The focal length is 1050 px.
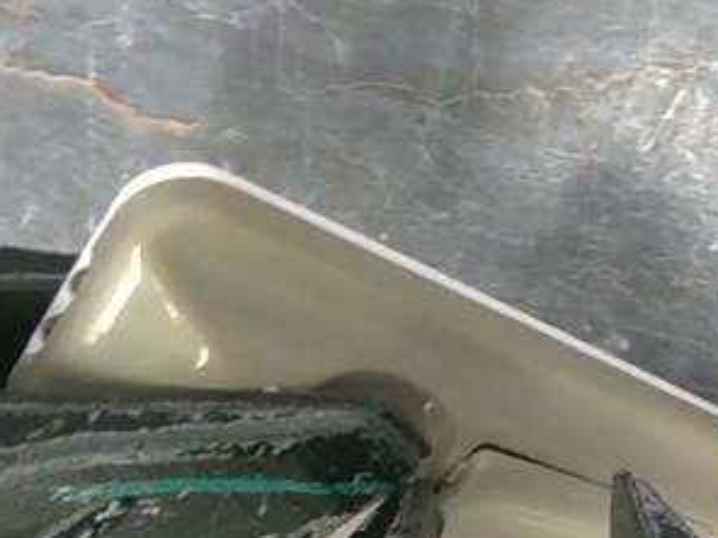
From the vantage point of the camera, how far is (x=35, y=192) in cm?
28.2

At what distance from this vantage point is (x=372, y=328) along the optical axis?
0.137 metres

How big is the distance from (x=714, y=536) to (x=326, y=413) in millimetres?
87

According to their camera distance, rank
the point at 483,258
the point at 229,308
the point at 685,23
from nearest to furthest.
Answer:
the point at 229,308, the point at 685,23, the point at 483,258

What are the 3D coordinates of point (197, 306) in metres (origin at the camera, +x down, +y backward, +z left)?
(0.005, -0.128, 0.018)

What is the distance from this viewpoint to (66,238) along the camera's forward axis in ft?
0.916

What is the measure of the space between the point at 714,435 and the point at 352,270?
0.075 metres

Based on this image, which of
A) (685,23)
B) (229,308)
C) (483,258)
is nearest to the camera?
(229,308)

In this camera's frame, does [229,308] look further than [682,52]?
No

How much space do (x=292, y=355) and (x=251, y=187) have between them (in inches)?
0.83

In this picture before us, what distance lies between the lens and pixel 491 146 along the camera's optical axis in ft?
0.713

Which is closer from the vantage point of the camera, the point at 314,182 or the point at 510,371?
the point at 510,371

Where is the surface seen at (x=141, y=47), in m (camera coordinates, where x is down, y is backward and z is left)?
(-0.050, -0.260, 0.048)

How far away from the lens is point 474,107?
0.716 ft

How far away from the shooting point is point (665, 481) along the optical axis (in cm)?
16.6

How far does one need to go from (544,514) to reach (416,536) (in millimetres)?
46

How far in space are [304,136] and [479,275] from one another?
1.99 inches

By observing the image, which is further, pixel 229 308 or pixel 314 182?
pixel 314 182

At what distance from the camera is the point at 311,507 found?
138 mm

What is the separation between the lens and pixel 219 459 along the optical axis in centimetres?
12.9

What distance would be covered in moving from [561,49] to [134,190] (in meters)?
0.106

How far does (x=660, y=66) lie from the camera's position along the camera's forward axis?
0.197 meters

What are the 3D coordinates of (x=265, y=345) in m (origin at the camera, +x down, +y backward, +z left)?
(0.010, -0.132, 0.011)
